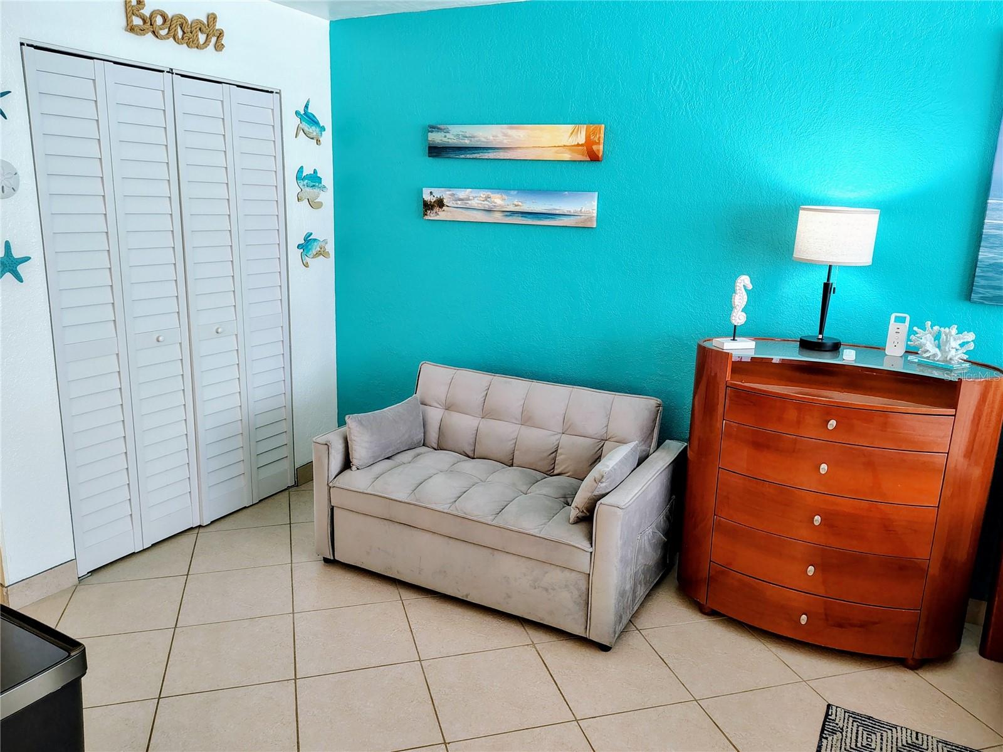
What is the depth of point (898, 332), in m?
2.541
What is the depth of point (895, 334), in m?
2.541
